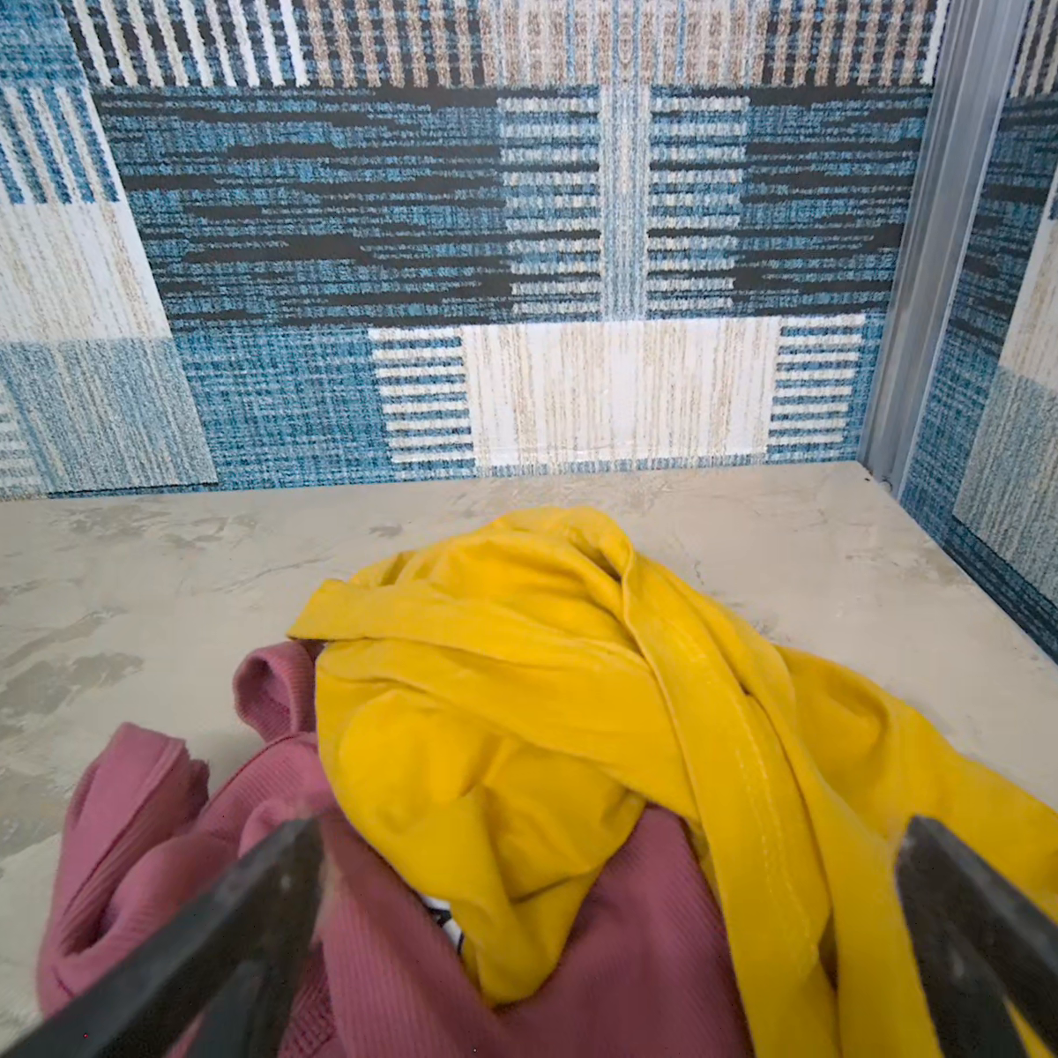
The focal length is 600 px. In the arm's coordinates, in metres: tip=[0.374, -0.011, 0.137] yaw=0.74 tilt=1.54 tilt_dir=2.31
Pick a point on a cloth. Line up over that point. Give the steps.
Cloth: at (639, 994)
Where the gripper would land: below the image
Offset right in the image ≈ 0.008 m
Offset up in the image ≈ 0.016 m
Image right, in the arm's axes = (cos(yaw), sin(yaw)) = (cos(0.74), sin(0.74)) = (0.738, 0.674)
Image up, in the arm's axes = (-sin(yaw), cos(yaw)) = (-0.674, 0.738)
Move = offset right × image right + offset up × image up = 0.008 × (0.738, 0.674) + 0.016 × (-0.674, 0.738) = (-0.005, 0.017) m
Target = tip + move = (0.374, -0.011) + (-0.005, 0.017) = (0.369, 0.006) m
Distance to move = √((-0.005)² + 0.017²) = 0.018 m
Lined up to begin with (within 0.02 m)? 0.018 < 0.02, so yes
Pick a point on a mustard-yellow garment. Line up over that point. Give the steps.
Mustard-yellow garment: at (540, 689)
Where the gripper would land: below the image
Offset right in the image ≈ -0.018 m
Offset up in the image ≈ 0.071 m
Image right, in the arm's axes = (cos(yaw), sin(yaw)) = (cos(0.74), sin(0.74)) = (0.738, 0.674)
Image up, in the arm's axes = (-sin(yaw), cos(yaw)) = (-0.674, 0.738)
Move = offset right × image right + offset up × image up = -0.018 × (0.738, 0.674) + 0.071 × (-0.674, 0.738) = (-0.061, 0.040) m
Target = tip + move = (0.374, -0.011) + (-0.061, 0.040) = (0.313, 0.029) m
Distance to move = √((-0.061)² + 0.040²) = 0.073 m
Lined up to begin with (within 0.02 m)? 0.073 ≥ 0.02, so no
